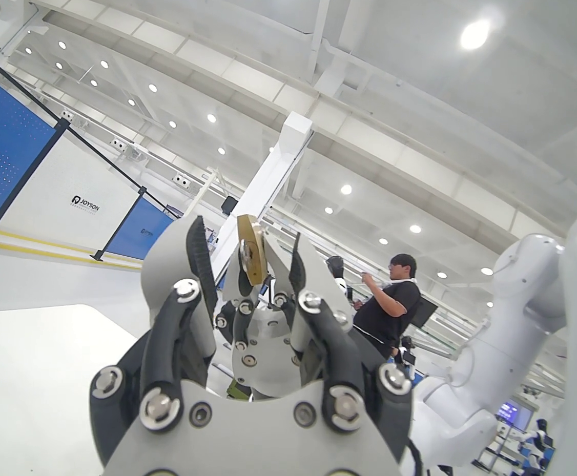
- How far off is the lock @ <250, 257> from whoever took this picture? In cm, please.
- 15.7 centimeters.
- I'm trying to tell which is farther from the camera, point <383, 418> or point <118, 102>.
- Point <118, 102>.
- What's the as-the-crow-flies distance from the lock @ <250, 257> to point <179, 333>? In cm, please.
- 8.1 centimeters.
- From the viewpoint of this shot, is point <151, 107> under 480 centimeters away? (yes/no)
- No.
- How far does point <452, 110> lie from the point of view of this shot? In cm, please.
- 424.6 centimeters.
